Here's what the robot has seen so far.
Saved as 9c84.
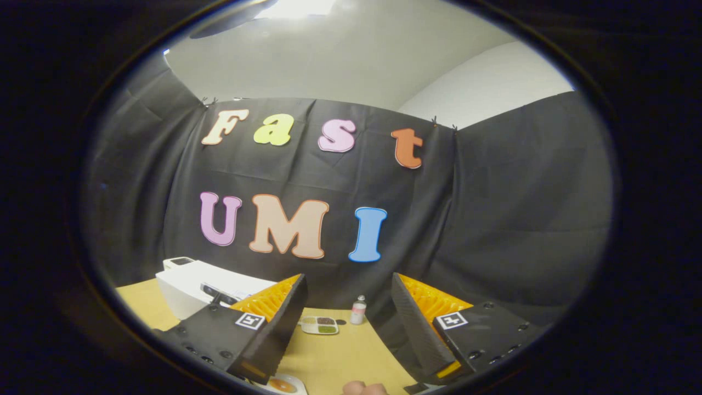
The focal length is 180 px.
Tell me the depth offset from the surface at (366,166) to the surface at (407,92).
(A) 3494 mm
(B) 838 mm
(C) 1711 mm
B

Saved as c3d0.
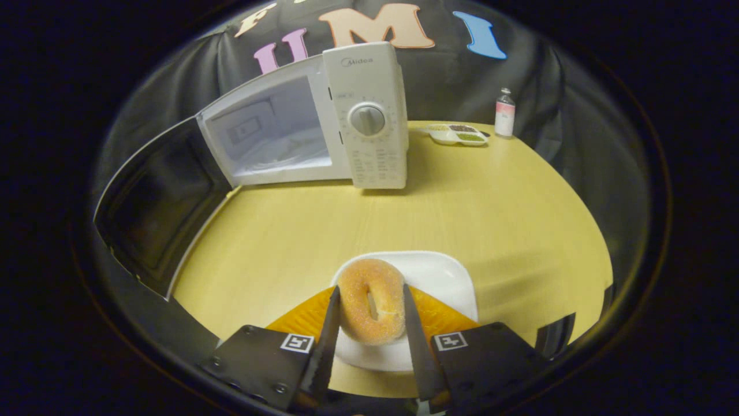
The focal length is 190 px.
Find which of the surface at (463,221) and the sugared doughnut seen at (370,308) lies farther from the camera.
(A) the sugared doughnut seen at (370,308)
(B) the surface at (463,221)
B

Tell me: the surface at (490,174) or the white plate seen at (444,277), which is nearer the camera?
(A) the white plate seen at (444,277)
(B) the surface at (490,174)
A

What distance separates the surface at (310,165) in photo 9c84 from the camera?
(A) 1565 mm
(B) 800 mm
B

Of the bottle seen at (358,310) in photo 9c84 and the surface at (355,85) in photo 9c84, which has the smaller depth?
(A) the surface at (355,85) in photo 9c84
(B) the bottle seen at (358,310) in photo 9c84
B

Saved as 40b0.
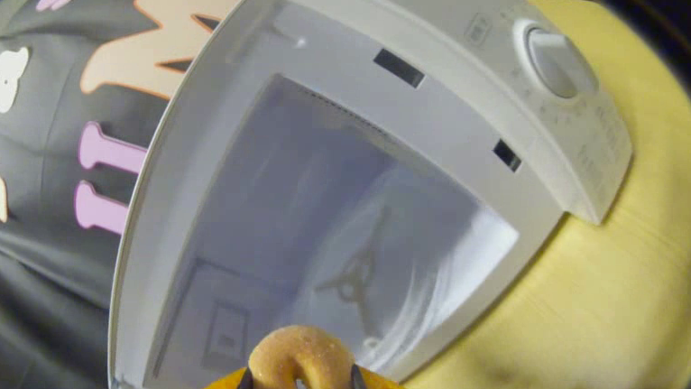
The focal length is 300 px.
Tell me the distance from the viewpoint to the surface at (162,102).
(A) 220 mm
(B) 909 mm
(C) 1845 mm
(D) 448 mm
D

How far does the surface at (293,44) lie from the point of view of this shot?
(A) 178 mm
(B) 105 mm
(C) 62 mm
B

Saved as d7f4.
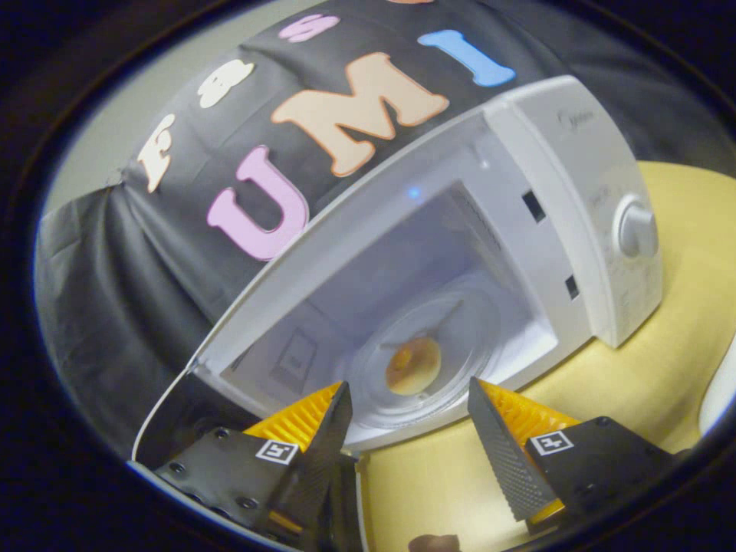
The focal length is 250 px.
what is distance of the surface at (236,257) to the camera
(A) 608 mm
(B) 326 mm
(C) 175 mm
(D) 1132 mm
A

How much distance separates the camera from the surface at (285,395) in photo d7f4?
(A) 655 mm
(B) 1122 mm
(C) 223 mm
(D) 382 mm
C

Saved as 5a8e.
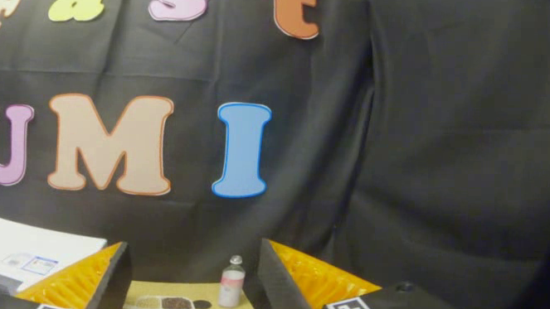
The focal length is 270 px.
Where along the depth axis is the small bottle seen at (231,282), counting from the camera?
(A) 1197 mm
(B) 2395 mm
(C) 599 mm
C

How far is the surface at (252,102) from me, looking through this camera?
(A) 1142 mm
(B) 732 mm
B

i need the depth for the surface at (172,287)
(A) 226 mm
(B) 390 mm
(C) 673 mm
C

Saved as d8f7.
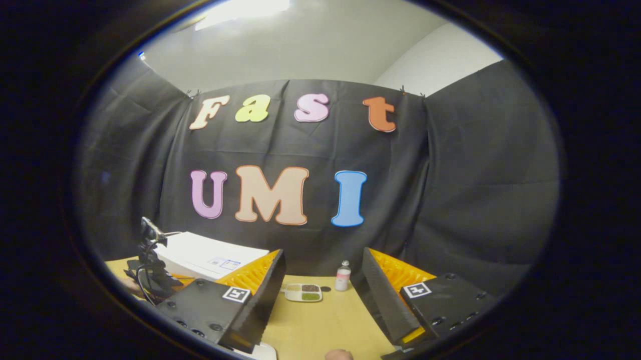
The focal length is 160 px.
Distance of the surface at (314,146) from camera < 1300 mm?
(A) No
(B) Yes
B

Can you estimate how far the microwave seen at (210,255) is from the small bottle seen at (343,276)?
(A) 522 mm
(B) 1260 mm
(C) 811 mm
A

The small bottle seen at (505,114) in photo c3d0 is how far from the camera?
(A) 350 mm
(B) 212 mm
A

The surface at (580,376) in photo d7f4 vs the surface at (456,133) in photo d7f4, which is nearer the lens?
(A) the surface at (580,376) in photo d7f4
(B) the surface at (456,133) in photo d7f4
B

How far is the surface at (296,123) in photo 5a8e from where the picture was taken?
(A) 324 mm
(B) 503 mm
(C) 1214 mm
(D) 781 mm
D

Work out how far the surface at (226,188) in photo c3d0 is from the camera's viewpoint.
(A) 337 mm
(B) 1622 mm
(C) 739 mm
A

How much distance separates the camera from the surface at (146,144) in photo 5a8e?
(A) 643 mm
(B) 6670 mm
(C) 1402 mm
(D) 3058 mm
A

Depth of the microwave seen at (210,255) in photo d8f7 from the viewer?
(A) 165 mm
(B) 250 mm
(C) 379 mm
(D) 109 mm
C

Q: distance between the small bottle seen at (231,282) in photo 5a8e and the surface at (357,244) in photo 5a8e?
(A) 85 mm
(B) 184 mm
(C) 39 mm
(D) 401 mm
D

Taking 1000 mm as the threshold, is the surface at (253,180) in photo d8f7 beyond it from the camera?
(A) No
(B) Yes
A

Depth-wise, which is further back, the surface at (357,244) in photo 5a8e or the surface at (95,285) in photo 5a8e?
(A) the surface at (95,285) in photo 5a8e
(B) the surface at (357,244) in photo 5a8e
B

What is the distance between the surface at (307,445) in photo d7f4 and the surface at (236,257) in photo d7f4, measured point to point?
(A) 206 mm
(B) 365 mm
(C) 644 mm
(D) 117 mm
C

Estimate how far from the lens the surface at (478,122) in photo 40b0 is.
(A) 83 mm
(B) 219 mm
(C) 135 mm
C

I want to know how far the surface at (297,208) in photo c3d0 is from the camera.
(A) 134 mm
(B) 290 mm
B

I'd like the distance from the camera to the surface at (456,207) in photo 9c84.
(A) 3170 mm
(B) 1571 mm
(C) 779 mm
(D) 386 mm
C

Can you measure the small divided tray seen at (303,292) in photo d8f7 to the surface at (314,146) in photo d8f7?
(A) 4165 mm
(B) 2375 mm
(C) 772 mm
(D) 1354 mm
C

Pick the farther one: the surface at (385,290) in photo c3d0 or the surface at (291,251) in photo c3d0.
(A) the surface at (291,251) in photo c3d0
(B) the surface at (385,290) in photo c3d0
A

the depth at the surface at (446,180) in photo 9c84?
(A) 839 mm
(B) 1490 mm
A

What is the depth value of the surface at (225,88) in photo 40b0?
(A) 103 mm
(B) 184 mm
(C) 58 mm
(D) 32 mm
A

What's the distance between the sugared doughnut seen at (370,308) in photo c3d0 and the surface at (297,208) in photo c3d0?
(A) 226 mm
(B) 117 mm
A

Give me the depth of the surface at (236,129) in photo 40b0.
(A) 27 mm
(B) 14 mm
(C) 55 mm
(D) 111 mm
D

